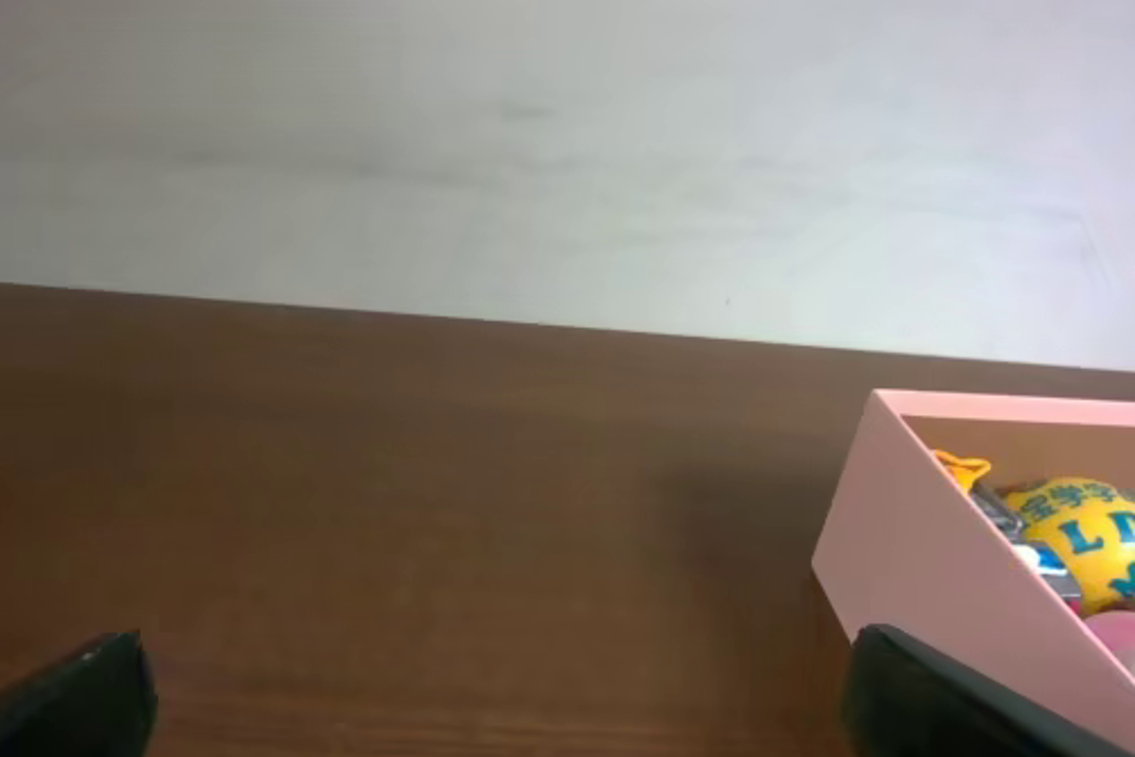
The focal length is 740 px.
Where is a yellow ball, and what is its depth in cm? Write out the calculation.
Position in the image: (1097, 527)
Edges: (1065, 477), (1128, 595)
Apparent size = √((1128 − 1065)² + (595 − 477)²) = 134 px
Actual size ≈ 5.5 cm
Distance = focal length × actual size / apparent size = 740 × 5.5 / 134 = 30.4 cm
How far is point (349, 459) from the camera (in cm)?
44.1
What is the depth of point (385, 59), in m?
0.54
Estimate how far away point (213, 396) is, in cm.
49.8
